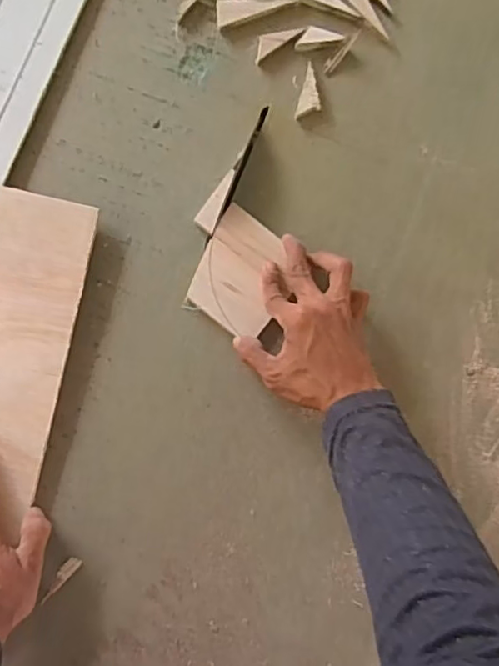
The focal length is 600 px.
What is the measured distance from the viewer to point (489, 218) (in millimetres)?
627

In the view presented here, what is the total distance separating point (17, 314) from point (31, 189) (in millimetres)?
122

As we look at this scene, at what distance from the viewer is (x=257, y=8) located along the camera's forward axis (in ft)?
2.073

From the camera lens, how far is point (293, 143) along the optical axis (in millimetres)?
617

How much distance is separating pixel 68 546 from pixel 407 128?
0.520 metres

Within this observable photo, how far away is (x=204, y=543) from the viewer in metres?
0.540

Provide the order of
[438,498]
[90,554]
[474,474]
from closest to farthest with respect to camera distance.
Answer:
[438,498]
[90,554]
[474,474]

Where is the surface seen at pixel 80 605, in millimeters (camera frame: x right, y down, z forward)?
(-154, 248, 517)

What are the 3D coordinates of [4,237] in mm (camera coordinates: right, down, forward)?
(-225, -86, 550)

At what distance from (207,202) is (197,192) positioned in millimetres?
18

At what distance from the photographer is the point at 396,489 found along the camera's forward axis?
434 mm

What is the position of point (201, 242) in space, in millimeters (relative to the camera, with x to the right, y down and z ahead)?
(-47, -84, 585)

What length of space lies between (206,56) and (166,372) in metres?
0.314

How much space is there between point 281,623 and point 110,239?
1.293 ft

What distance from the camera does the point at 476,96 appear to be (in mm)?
648

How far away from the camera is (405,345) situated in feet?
1.960

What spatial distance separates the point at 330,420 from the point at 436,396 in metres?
0.146

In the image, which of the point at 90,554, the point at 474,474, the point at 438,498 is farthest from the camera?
the point at 474,474

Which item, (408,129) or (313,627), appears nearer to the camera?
(313,627)

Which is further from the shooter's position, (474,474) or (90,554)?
(474,474)

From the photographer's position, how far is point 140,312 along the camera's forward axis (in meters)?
0.571

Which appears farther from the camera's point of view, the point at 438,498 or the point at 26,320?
the point at 26,320

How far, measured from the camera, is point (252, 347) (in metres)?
0.538
